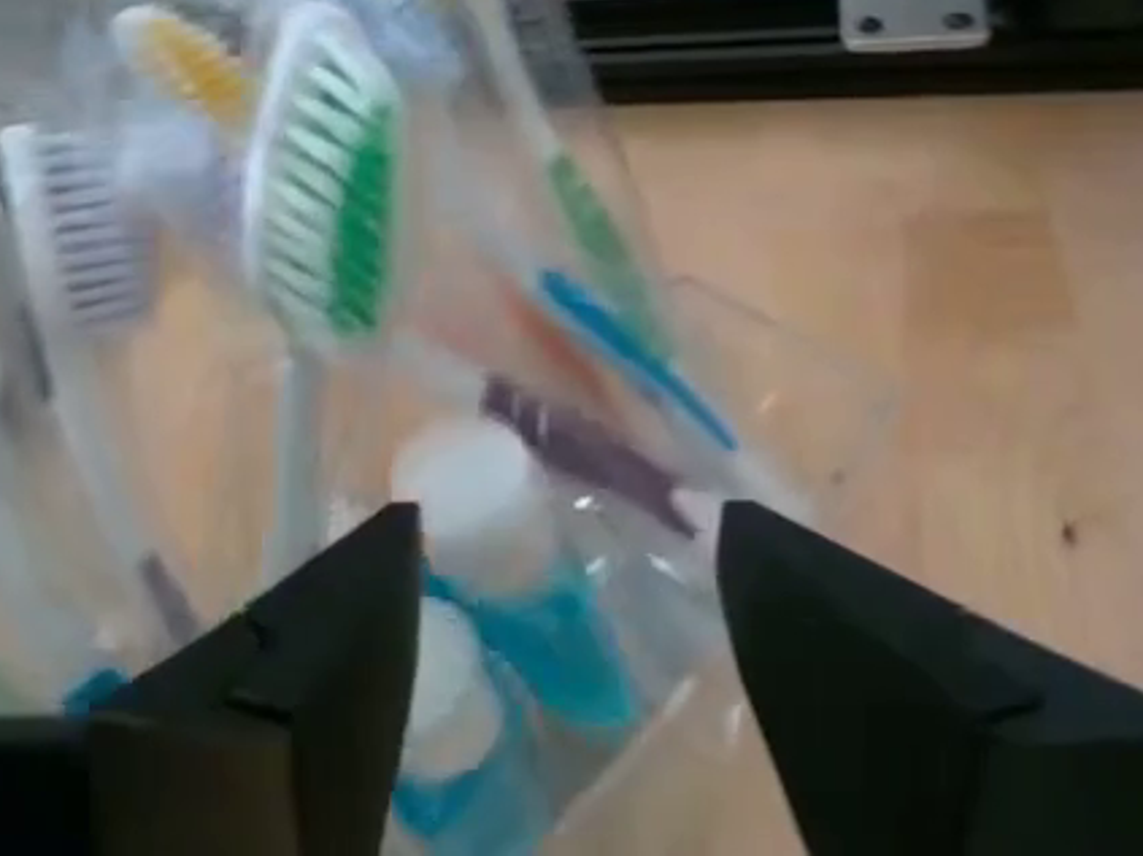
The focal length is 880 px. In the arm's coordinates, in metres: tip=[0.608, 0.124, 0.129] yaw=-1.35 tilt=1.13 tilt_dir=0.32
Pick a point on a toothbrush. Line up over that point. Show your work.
Toothbrush: pixel (325, 152)
Spot straight below the gripper: (641, 826)
Error right in the picture ≈ -0.024 m
Error up in the picture ≈ 0.035 m
Picture right, in the arm's axes = (cos(yaw), sin(yaw)) = (cos(-1.35), sin(-1.35)) = (0.219, -0.976)
Picture up, in the arm's axes = (-sin(yaw), cos(yaw)) = (0.976, 0.219)
Move = error right × picture right + error up × picture up = -0.024 × (0.219, -0.976) + 0.035 × (0.976, 0.219) = (0.029, 0.031) m
Target = tip + move = (0.608, 0.124) + (0.029, 0.031) = (0.637, 0.155) m
Length of the move = √(0.029² + 0.031²) = 0.042 m
Lined up before the move (within 0.02 m)? 0.042 ≥ 0.02, so no
